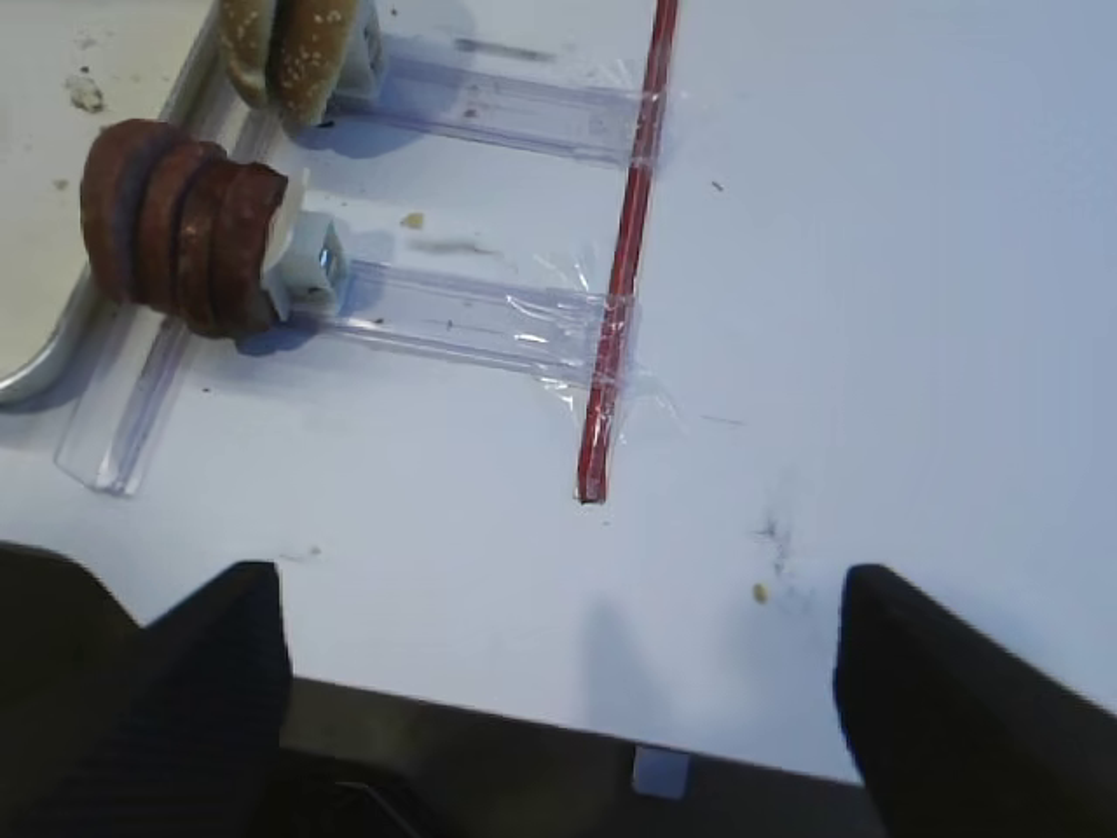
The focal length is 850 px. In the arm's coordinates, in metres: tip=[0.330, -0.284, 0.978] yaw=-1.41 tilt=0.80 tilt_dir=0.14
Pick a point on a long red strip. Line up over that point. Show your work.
Long red strip: at (629, 245)
Spot straight below the gripper: (547, 711)
Error right in the image ≈ 0.033 m
Error up in the image ≈ 0.184 m
Image right, in the arm's axes = (cos(yaw), sin(yaw)) = (cos(-1.41), sin(-1.41)) = (0.160, -0.987)
Image up, in the arm's axes = (-sin(yaw), cos(yaw)) = (0.987, 0.160)
Move = error right * image right + error up * image up = 0.033 * (0.160, -0.987) + 0.184 * (0.987, 0.160) = (0.187, -0.003) m
New position = tip + move = (0.330, -0.284) + (0.187, -0.003) = (0.517, -0.287) m
Distance to move = sqrt(0.187^2 + (-0.003)^2) = 0.187 m
Already lined up (within 0.02 m)? 0.187 >= 0.02, so no
